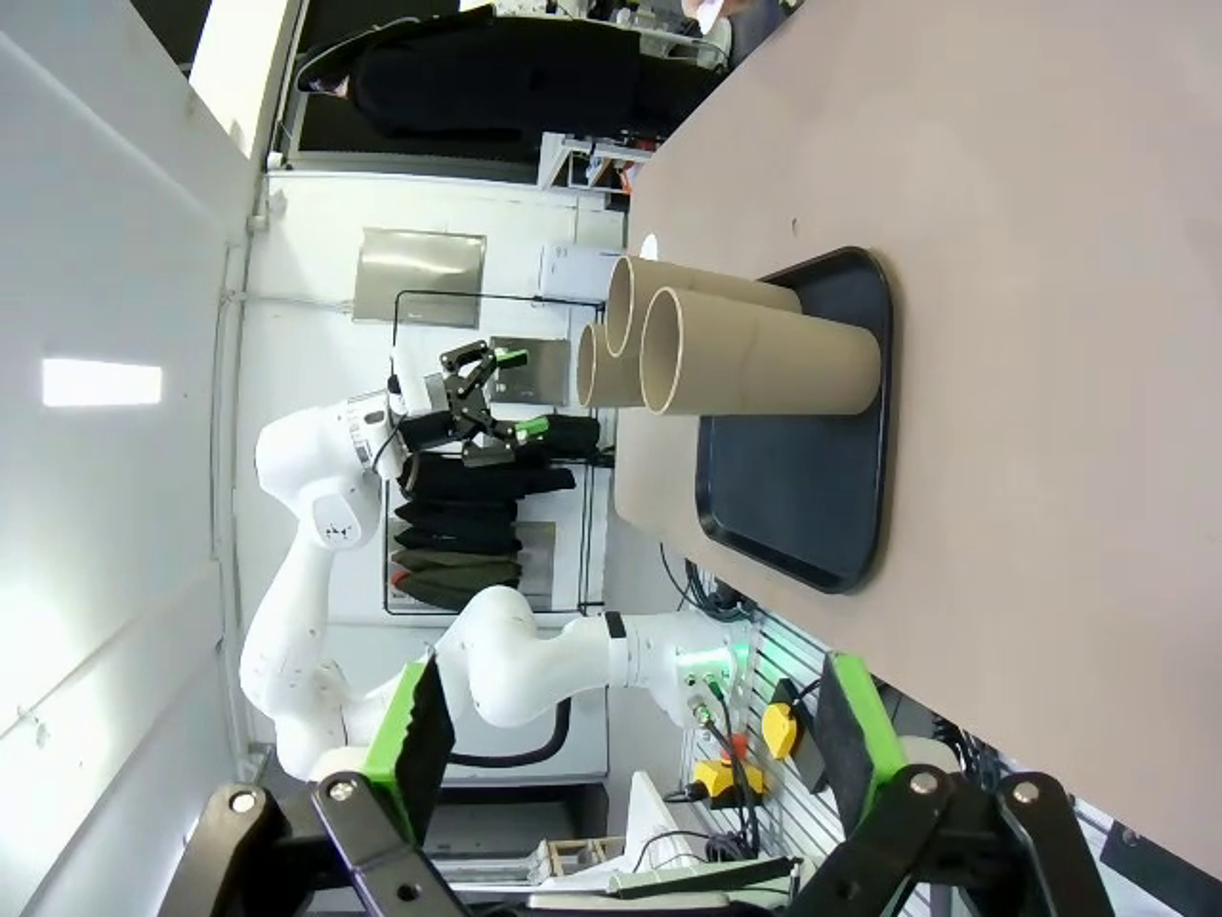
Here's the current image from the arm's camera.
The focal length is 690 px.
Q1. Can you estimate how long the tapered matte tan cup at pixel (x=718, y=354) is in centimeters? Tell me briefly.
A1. Best guess, 17.2 cm.

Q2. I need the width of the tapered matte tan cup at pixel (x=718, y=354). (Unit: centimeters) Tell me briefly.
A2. It's about 7.0 cm across.

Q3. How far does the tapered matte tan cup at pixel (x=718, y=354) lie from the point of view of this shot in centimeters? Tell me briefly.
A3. The camera is 42.1 cm from the tapered matte tan cup at pixel (x=718, y=354).

